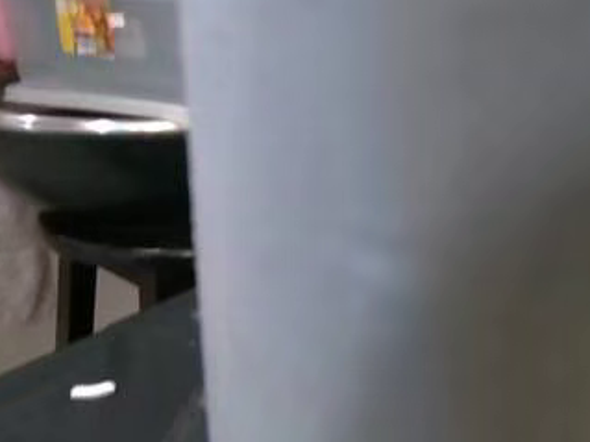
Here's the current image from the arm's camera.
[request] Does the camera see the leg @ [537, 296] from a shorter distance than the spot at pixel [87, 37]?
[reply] Yes.
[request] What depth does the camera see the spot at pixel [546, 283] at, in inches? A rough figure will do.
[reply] That's 2 inches.
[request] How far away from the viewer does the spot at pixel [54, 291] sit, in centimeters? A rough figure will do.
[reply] The camera is 88 centimeters from the spot at pixel [54, 291].
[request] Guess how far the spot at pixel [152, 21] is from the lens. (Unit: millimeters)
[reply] Its depth is about 602 millimeters.
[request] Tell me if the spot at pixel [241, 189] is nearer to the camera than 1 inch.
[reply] No.
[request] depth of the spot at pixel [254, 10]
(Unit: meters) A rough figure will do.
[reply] I'd say 0.05 meters.
